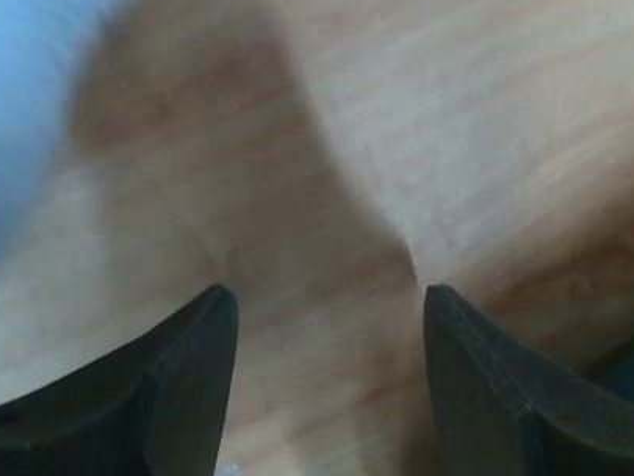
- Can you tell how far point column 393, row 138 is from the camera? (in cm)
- about 14.7 cm
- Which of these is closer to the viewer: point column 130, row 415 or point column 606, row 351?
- point column 130, row 415
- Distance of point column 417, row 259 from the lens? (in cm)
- about 15.8 cm
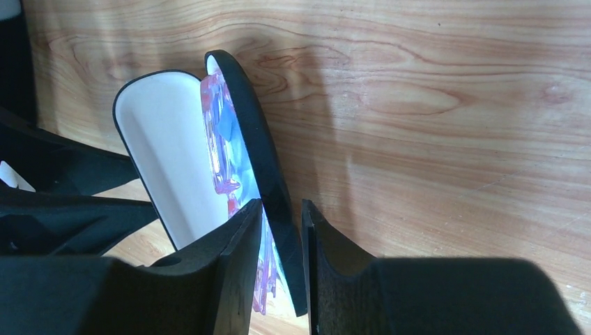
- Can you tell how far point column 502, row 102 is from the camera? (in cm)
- about 11.8 cm
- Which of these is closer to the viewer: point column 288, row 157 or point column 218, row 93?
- point column 218, row 93
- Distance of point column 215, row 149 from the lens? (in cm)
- about 15.7 cm
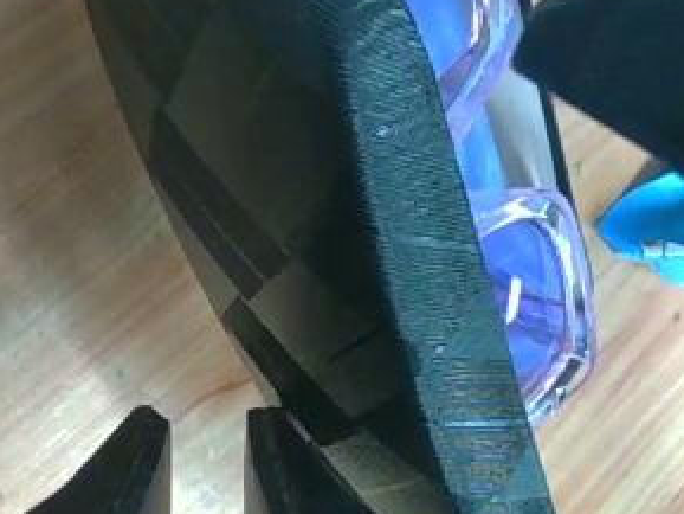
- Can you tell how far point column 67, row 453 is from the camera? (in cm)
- about 17.4 cm
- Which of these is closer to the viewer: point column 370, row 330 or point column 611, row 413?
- point column 370, row 330
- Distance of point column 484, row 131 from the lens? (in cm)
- about 17.8 cm
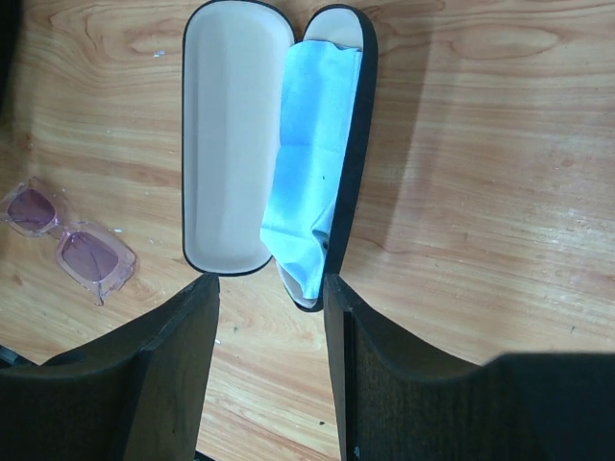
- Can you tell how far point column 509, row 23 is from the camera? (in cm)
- about 18.7 cm
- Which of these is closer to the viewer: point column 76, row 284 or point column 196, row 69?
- point column 196, row 69
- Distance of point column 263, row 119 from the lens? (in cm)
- about 24.6 cm
